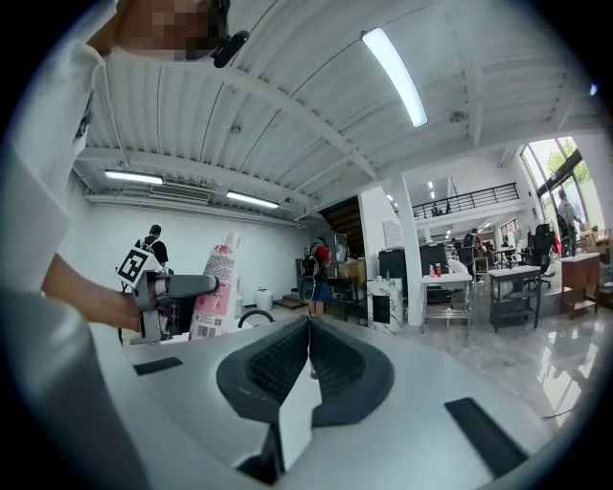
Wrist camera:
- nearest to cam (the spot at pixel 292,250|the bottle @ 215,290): The bottle @ 215,290
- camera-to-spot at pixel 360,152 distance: 2.2 m
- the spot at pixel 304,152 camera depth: 2.2 m
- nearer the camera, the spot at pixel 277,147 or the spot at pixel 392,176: The spot at pixel 277,147
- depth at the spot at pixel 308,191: 3.5 m
